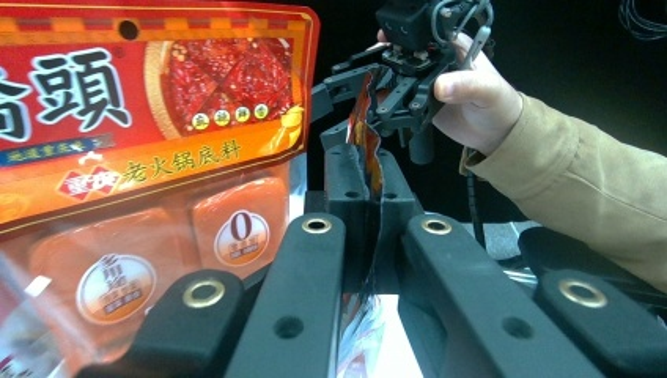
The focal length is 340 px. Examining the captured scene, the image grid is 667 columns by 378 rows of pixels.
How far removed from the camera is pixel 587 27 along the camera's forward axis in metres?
0.746

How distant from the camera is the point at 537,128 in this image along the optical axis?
0.311 m

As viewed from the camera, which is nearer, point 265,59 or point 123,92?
point 123,92

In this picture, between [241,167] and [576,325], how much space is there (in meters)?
0.174

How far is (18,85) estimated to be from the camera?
12.8cm

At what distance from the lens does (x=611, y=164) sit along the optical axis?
12.73 inches

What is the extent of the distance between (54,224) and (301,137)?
13.3 centimetres

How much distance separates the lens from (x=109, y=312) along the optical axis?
17.0 centimetres

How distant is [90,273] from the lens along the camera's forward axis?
0.160 meters

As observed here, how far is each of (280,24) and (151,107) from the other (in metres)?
0.079

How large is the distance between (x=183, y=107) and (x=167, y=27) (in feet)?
0.120

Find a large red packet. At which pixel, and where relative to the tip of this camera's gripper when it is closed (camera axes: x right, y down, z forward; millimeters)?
(158, 118), offset (-89, -29, 57)

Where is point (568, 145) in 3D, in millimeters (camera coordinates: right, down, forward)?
(219, -41, 316)

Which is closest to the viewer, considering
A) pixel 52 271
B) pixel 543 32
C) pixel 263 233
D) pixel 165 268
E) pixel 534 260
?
pixel 52 271

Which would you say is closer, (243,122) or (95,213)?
(95,213)

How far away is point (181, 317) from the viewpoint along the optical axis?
5.5 cm

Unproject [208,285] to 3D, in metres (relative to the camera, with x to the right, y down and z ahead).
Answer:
(-0.023, 0.018, 0.062)

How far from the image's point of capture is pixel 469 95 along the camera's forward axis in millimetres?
258
